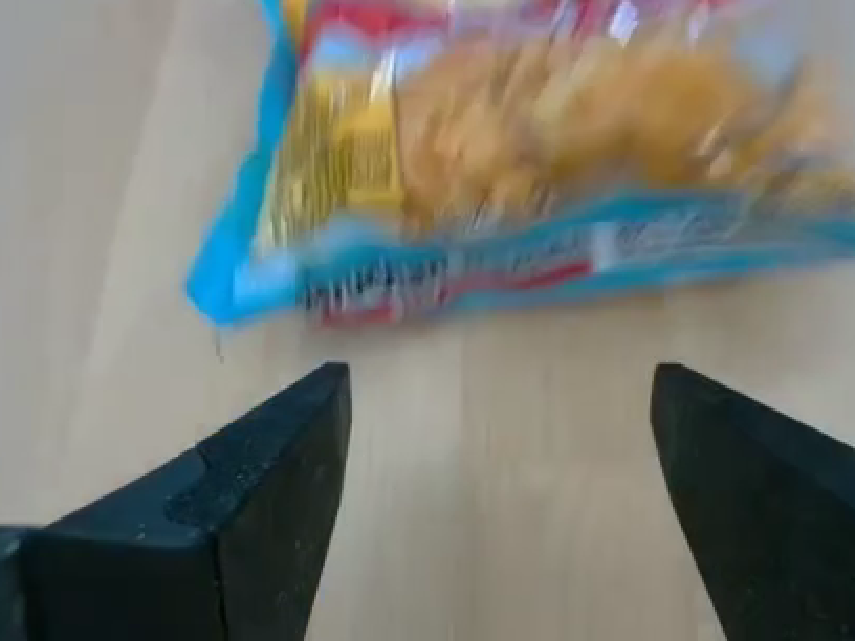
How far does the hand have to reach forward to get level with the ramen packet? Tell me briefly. Something like 39 millimetres.
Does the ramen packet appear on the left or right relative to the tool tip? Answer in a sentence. I'm going with right.
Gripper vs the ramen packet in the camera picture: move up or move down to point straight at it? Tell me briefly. Up in the wrist-cam view.
